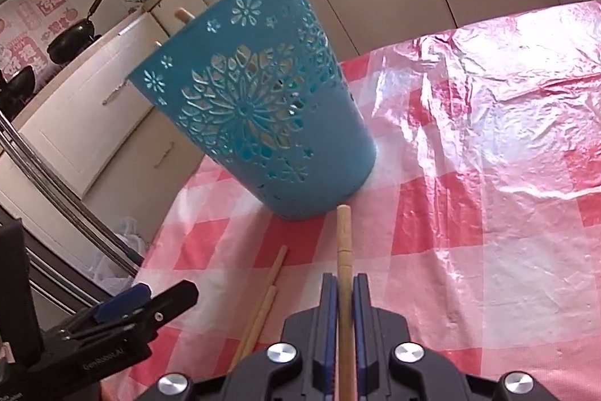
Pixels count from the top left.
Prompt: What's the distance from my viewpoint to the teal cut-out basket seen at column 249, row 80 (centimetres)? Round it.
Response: 17 cm

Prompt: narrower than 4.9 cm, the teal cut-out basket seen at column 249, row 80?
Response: no

